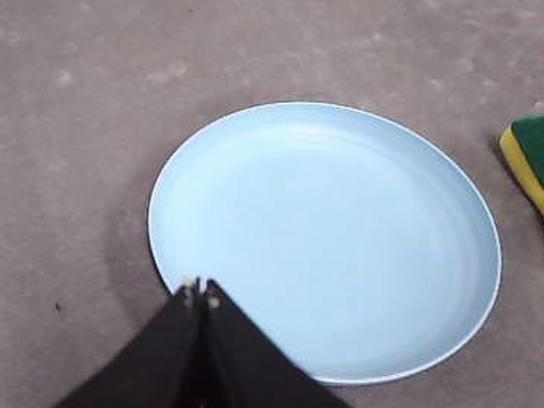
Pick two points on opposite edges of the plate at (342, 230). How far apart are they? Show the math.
Real span ≈ 20.1 cm
Opposite edges: (181, 145), (480, 324)
Apparent span = √((480 − 181)² + (324 − 145)²) = 348 px
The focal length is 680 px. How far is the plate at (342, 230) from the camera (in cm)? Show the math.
Distance = focal length × real span ÷ apparent span = 680 × 20.1 ÷ 348 = 39.3 cm
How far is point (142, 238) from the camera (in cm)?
42.2
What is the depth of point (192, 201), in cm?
43.1
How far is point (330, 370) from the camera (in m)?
0.359
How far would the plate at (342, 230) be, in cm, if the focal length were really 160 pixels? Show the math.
Distance = focal length × real span ÷ apparent span = 160 × 20.1 ÷ 348 = 9.2 cm
